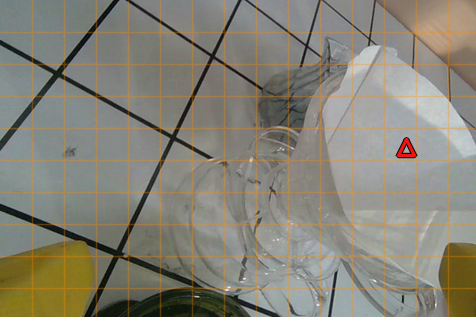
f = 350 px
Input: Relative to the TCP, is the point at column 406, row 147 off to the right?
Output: Yep.
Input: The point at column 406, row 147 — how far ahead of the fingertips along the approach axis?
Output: About 93 millimetres.
